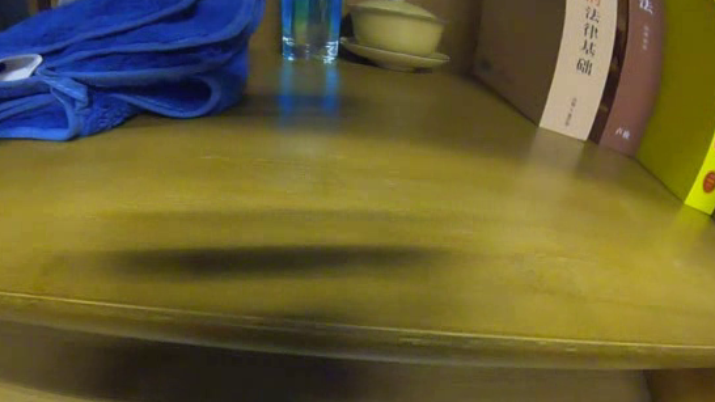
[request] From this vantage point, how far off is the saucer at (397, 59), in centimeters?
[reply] That's 35.0 cm.
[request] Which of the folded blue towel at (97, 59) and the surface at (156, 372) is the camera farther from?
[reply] My answer is the surface at (156, 372).
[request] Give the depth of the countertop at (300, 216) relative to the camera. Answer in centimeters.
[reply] It's about 13.0 cm away.
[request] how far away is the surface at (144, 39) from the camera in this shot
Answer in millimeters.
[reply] It's roughly 168 mm from the lens.
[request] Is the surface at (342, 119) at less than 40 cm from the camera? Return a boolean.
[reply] true
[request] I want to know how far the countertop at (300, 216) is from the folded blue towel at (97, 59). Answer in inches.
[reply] It comes to 5.0 in.
